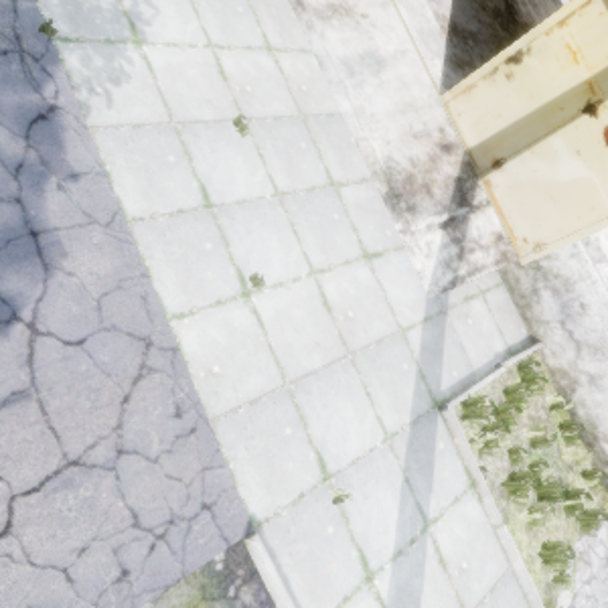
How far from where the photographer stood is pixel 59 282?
5.46 m

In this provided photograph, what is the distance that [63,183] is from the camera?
228 inches

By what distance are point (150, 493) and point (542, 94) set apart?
7.12 metres

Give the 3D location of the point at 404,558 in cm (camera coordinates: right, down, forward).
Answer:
(103, 256, 680)

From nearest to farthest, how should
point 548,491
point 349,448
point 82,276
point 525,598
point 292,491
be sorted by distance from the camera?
point 82,276
point 292,491
point 349,448
point 525,598
point 548,491

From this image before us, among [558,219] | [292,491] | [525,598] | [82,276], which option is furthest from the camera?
[558,219]

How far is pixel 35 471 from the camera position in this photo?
4.89 meters

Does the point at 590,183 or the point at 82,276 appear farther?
the point at 590,183

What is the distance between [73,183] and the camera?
585cm

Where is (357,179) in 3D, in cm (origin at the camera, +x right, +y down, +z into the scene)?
(71, -167, 847)

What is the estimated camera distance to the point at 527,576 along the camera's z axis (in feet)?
25.1

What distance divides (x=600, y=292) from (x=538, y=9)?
8.36 metres

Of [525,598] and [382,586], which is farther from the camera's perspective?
[525,598]

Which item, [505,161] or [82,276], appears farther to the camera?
[505,161]

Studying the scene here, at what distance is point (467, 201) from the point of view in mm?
9400

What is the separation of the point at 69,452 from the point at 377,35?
24.4 ft

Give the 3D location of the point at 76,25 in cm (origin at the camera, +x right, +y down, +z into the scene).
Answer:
(-232, -285, 645)

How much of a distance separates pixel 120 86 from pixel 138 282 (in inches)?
85.2

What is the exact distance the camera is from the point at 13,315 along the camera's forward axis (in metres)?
5.14

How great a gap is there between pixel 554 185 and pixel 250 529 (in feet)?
20.3

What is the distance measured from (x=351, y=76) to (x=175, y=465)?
6.03 metres

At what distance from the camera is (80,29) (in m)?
6.46

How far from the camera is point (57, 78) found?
6.11 meters
